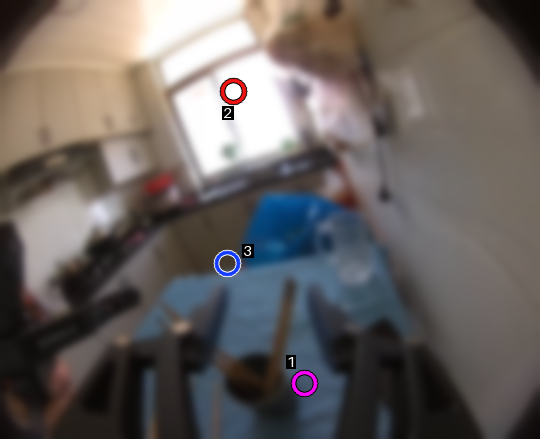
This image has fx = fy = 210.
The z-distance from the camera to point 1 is 10.6 inches.
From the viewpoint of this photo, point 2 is 66.6 inches away.
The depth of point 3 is 72.3 inches.
